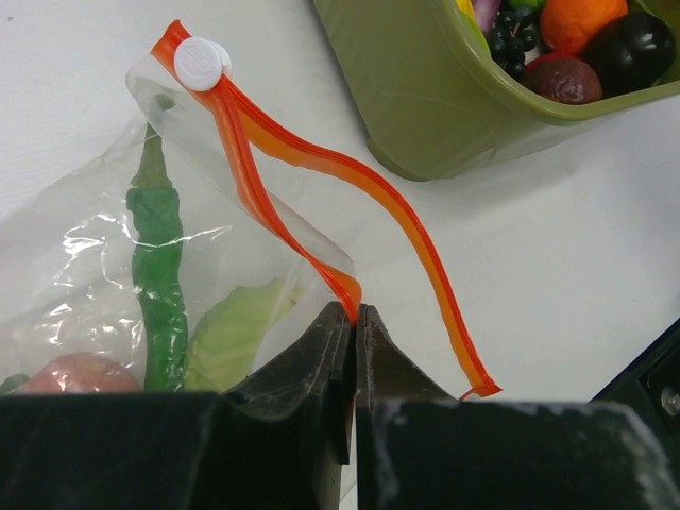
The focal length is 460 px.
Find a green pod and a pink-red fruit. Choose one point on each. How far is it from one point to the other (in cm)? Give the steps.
Green pod: at (158, 276), depth ≈ 31.5 cm
Pink-red fruit: at (79, 374), depth ≈ 27.9 cm
Offset in the image plane ≈ 6.7 cm
Depth offset = 31.5 - 27.9 = 3.6 cm
Straight-line distance = sqrt(offset in the image plane^2 + depth offset^2) = sqrt(6.7^2 + 3.6^2) = 7.6 cm
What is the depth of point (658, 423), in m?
0.47
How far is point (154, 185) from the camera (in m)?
0.33
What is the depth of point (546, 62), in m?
0.36
